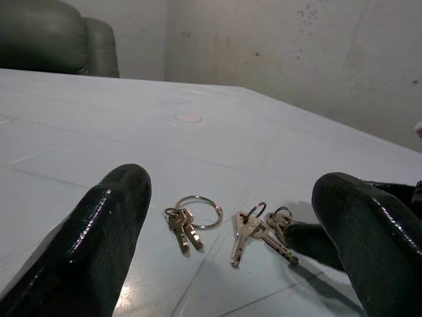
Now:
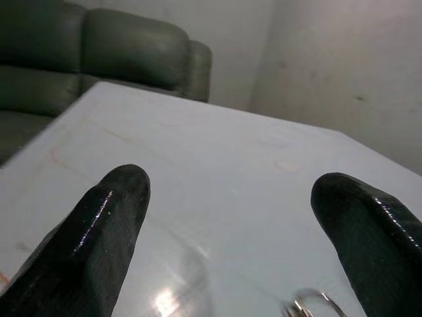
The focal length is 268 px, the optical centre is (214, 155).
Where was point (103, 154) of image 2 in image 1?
out of view
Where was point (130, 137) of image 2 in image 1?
[12, 112]
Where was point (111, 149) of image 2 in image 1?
out of view
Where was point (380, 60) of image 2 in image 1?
[267, 16]
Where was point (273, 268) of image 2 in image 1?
[160, 187]
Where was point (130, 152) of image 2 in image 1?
[12, 124]
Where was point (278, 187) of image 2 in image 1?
[175, 132]
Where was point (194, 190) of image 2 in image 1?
[86, 145]
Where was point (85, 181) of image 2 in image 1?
out of view
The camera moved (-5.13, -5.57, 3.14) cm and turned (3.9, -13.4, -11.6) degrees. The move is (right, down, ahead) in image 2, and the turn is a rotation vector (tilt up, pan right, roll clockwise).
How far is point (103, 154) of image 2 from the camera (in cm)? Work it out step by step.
Same point in image 1: out of view, so can't triangulate
Depth ≈ 35.5 cm
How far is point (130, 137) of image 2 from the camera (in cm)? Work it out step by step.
Same point in image 1: (12, 112)
Lens distortion: small
Corrected for the turn = (12, 112) rotated by (-3.9, 13.4, 11.6) degrees = (107, 106)
Disparity in y = 106 - 137 = -31 px
Pixels from centre = 106 - 155 = -49 px
Depth = (focal length * move down - pixels from centre * move ahead) / disparity = (268 * (-5.57) - (-49) * 3.14) / (-31) = (-1492.76 - (-153.86)) / (-31) = -1338.9 / (-31) = 43.2 cm
